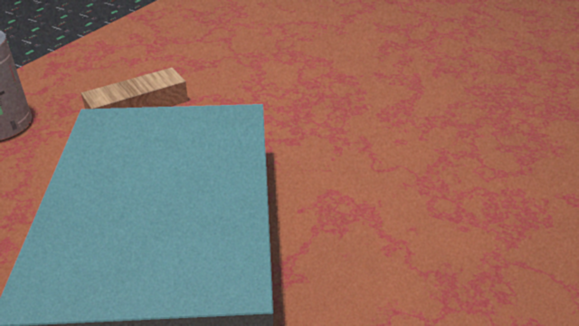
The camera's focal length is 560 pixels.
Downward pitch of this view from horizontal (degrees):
38 degrees
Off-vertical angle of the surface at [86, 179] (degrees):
90 degrees
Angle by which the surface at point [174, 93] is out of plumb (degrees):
0 degrees
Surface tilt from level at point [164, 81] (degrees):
1 degree
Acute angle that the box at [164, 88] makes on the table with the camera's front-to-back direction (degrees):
57 degrees
